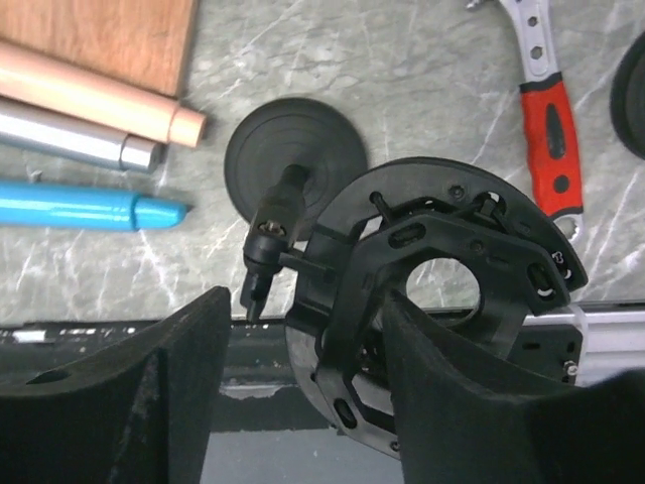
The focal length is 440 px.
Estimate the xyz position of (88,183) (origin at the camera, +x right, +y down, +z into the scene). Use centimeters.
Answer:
(-18.8, -4.7, 34.8)

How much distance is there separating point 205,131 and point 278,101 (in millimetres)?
62

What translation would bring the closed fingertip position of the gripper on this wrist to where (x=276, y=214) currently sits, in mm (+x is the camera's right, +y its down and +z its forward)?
(-12, -29, 28)

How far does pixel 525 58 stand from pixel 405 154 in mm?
104

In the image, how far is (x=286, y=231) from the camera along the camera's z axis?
0.566ft

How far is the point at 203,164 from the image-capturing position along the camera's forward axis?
0.341 meters

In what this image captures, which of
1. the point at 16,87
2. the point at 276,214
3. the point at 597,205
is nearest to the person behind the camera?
the point at 276,214

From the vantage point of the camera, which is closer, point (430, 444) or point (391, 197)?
point (430, 444)

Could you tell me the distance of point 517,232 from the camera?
13.1cm

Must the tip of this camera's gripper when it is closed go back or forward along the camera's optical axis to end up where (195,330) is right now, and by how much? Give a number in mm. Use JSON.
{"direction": "back", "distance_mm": 42}

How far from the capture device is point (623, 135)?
1.064 feet

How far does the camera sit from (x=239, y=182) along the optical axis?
33.3cm

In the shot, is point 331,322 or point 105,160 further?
point 105,160

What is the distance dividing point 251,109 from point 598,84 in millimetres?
257

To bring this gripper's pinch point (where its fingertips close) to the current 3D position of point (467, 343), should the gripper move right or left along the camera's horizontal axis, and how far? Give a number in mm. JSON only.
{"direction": "right", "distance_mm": 38}

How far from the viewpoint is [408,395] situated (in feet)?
0.329

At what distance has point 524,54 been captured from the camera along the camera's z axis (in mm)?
302

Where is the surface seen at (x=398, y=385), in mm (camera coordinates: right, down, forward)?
(20, 37, 114)

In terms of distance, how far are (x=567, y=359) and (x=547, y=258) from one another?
318 mm

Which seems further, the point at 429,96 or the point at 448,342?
the point at 429,96

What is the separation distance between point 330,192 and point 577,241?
0.687 ft

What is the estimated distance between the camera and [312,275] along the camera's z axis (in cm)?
15.0

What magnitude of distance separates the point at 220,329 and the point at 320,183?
0.692 feet

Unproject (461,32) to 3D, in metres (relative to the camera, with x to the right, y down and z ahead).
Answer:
(0.098, -0.148, 0.308)

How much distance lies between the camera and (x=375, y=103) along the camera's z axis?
0.325 m

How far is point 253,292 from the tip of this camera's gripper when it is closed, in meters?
0.031

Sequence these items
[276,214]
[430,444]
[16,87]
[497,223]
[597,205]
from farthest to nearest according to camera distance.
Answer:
[597,205]
[16,87]
[276,214]
[497,223]
[430,444]
